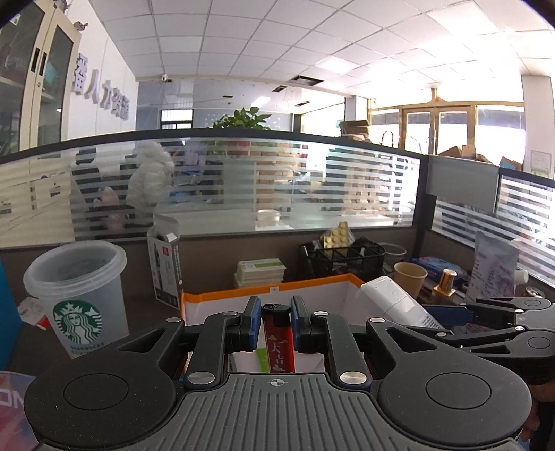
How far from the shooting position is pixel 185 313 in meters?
0.359

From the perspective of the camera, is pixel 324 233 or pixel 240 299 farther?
pixel 324 233

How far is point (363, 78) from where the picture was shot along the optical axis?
3.821 metres

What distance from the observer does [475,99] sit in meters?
2.731

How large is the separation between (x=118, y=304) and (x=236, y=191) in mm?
318

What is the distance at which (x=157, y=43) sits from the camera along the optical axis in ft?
7.770

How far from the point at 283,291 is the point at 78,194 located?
17.70 inches

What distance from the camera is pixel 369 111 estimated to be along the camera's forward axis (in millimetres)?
5003

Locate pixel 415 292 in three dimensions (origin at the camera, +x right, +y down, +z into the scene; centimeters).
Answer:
(28.8, 10.9, 48.2)

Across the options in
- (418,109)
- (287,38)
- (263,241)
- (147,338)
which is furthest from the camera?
(418,109)

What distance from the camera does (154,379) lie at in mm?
56

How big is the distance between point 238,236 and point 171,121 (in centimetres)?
487.5

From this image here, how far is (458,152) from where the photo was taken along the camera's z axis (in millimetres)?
2727

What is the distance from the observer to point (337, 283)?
436mm

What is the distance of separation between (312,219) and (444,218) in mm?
401

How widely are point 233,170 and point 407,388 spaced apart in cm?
49.9

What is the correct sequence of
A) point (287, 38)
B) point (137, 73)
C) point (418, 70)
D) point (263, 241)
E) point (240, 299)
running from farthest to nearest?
point (137, 73)
point (418, 70)
point (287, 38)
point (263, 241)
point (240, 299)

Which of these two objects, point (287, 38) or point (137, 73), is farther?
point (137, 73)

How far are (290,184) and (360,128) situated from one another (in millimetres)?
5199

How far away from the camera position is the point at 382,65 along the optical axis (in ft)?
10.090

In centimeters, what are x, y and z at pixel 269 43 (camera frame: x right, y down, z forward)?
(-12.6, -262.1, 272.7)

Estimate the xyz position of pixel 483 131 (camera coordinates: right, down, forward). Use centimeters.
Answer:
(314.5, -167.3, 278.6)

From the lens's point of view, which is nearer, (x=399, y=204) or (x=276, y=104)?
(x=399, y=204)
